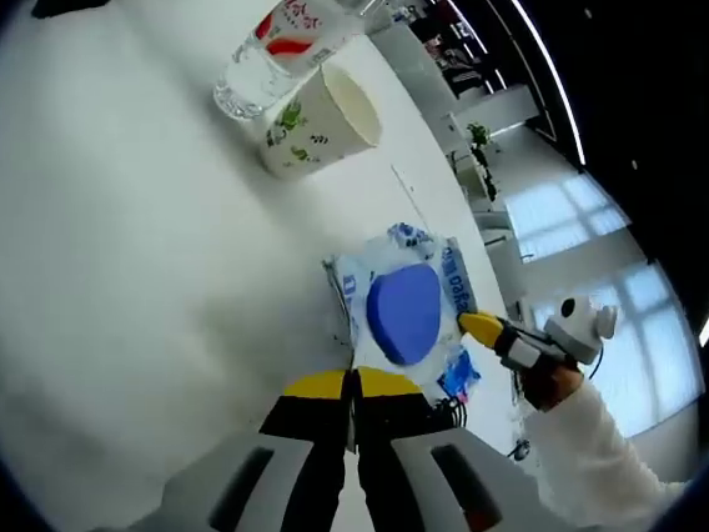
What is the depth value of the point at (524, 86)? It's 376.2 centimeters away.
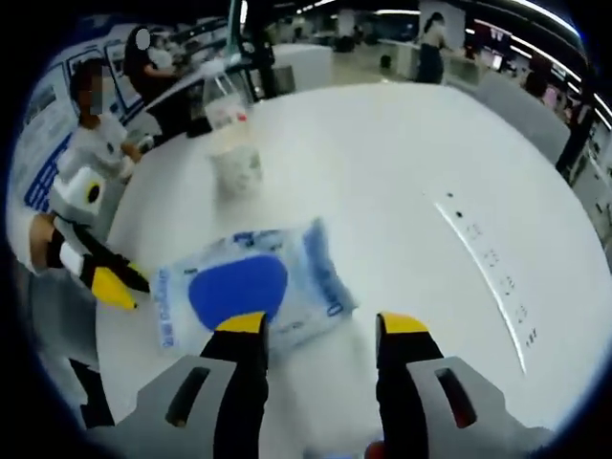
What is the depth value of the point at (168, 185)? It's 30.4 centimeters away.
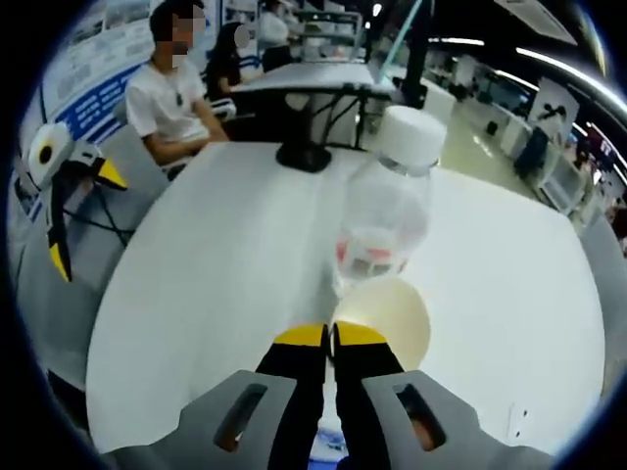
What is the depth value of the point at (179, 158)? It's 59.1 centimeters away.
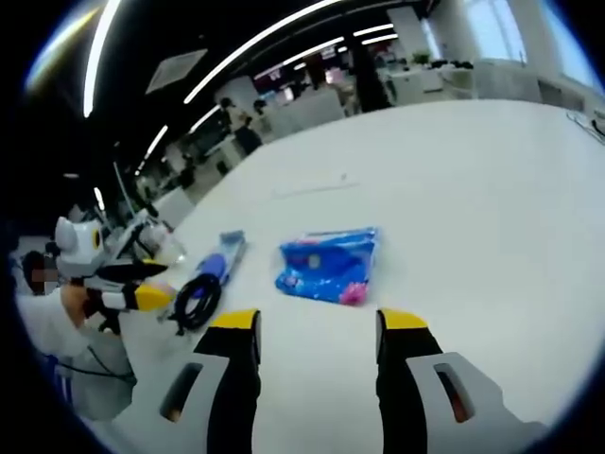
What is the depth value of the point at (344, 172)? It's 44.1 centimeters away.
